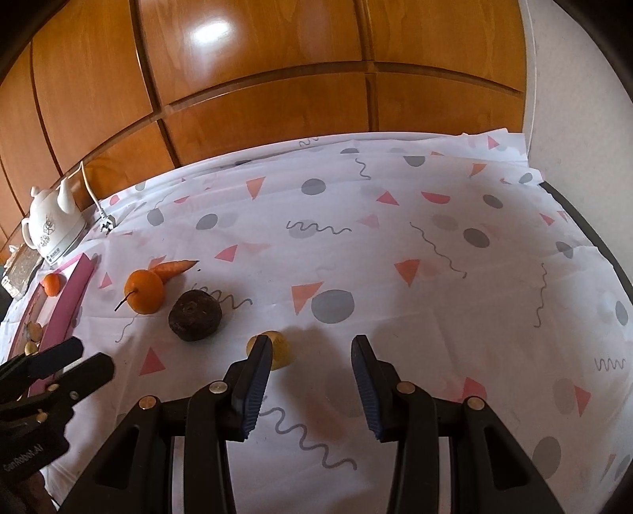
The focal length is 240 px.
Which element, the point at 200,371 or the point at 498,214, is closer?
the point at 200,371

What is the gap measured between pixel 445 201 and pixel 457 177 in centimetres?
6.4

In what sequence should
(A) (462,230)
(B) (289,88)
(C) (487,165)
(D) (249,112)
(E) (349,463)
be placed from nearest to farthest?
(E) (349,463) → (A) (462,230) → (C) (487,165) → (B) (289,88) → (D) (249,112)

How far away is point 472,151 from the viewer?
0.319 m

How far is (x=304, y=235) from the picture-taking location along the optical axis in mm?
236

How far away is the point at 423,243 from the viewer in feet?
0.675

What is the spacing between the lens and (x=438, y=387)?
11.9 centimetres

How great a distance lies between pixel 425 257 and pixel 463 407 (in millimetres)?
152

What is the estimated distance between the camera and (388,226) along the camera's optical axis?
0.230 meters

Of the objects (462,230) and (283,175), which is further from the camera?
(283,175)

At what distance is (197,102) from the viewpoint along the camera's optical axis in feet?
1.057

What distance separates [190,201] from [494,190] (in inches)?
16.90

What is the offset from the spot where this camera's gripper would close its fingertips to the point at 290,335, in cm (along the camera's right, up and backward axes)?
(-1.5, -0.4, -3.2)

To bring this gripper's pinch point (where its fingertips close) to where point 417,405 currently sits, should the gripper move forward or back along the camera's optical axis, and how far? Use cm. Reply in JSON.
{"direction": "back", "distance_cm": 6.4}

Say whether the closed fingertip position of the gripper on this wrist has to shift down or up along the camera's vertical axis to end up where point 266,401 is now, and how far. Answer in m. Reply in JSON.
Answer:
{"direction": "down", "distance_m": 0.039}

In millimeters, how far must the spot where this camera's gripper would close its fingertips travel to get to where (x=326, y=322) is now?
37

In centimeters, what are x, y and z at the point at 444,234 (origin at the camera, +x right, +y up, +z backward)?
(13.2, 4.1, -21.1)

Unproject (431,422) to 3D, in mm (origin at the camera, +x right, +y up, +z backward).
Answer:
(36, -44, -56)

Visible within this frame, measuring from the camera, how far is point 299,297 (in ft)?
0.602

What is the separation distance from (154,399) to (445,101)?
0.545 metres

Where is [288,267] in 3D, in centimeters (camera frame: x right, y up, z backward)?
(-1.9, 0.7, -20.9)

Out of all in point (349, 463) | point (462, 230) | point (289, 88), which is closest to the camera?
point (349, 463)

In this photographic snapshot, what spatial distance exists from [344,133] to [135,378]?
18.12 inches

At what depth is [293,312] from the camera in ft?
0.572

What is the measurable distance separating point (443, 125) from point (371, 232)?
1.132 ft

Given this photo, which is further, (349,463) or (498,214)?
(498,214)

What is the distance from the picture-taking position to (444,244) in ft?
0.663
